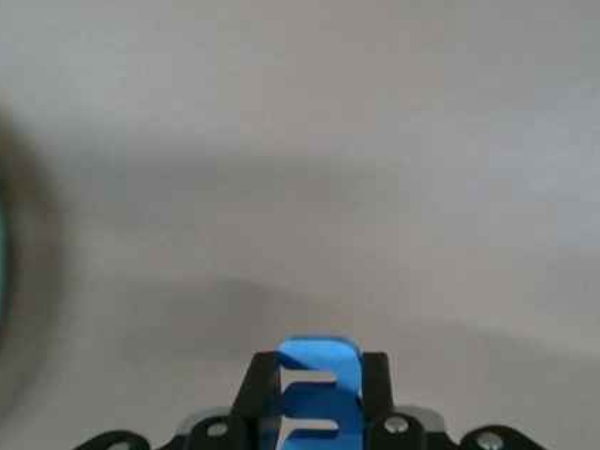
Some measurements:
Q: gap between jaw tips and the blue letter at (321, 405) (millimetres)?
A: Around 18 millimetres to the blue letter at (321, 405).
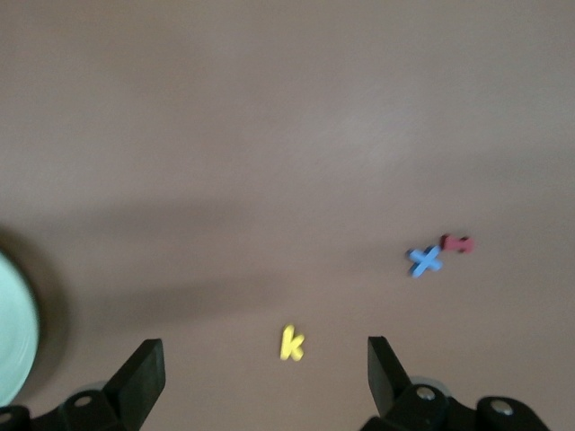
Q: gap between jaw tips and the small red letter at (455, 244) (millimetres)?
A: Around 283 millimetres to the small red letter at (455, 244).
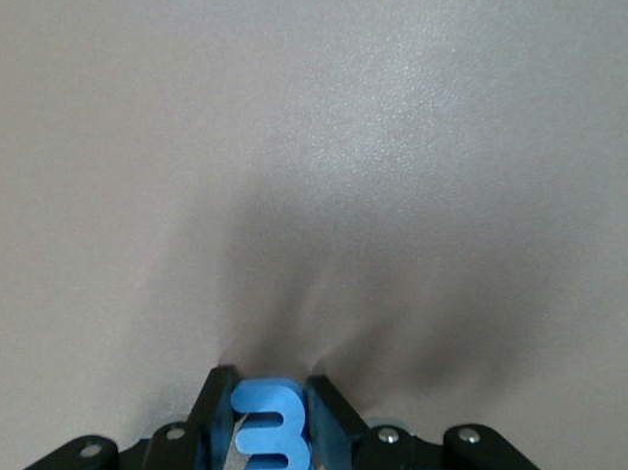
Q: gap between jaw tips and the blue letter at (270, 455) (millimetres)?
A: Around 20 millimetres to the blue letter at (270, 455).
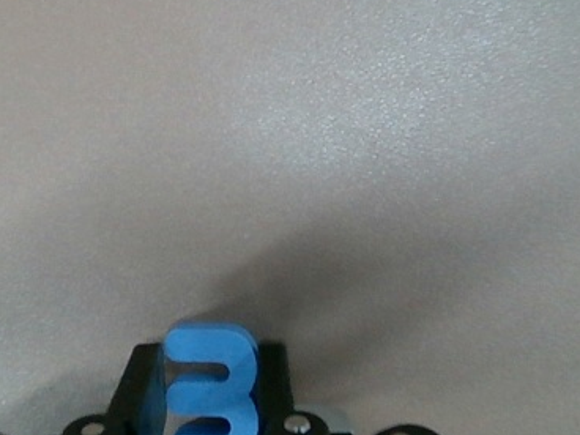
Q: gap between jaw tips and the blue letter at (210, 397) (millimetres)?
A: Around 17 millimetres to the blue letter at (210, 397).
